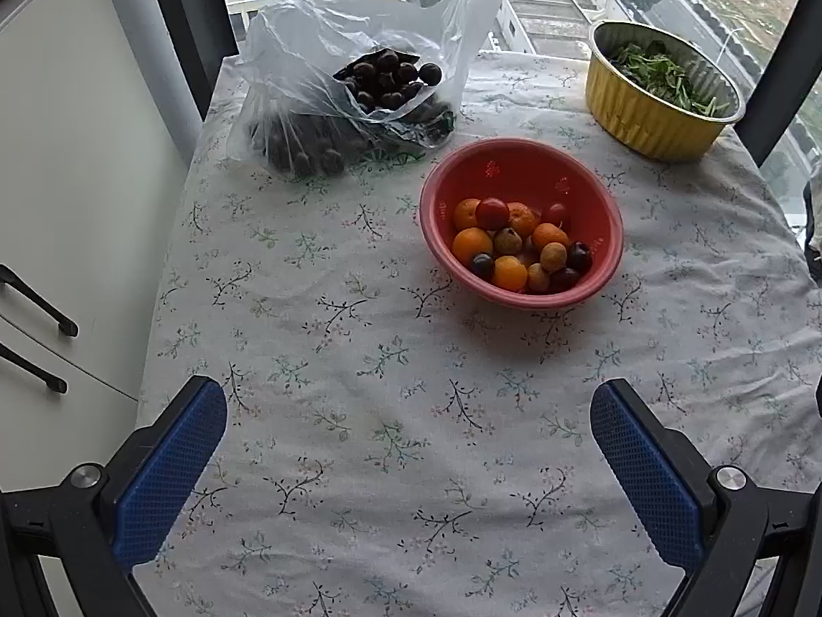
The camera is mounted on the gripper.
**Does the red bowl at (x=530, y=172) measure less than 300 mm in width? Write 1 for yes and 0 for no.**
1

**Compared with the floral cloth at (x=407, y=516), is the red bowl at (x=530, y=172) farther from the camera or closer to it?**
Farther

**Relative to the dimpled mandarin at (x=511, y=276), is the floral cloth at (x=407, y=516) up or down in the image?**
Down

